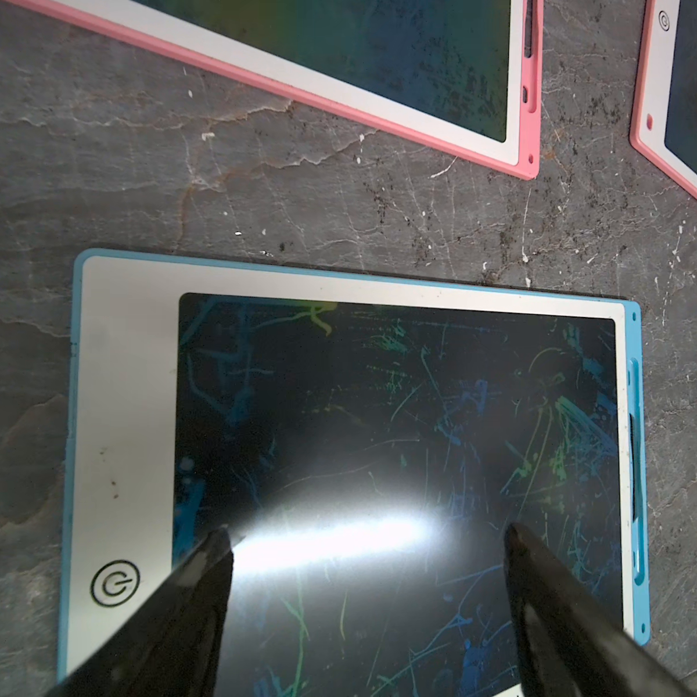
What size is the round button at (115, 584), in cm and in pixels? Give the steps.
Physical span ≈ 1.3 cm
Endpoints: (105, 564), (124, 602)
Span in the image = sqrt((124 - 105)^2 + (602 - 564)^2) = 42 px
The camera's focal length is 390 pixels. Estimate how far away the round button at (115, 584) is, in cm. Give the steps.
Distance = focal length * physical span / span in the image = 390 * 1.3 / 42 = 12.1 cm
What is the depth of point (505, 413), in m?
0.19
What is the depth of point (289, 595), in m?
0.14
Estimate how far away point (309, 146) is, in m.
0.16
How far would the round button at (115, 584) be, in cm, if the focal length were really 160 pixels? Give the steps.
Distance = focal length * physical span / span in the image = 160 * 1.3 / 42 = 5.0 cm
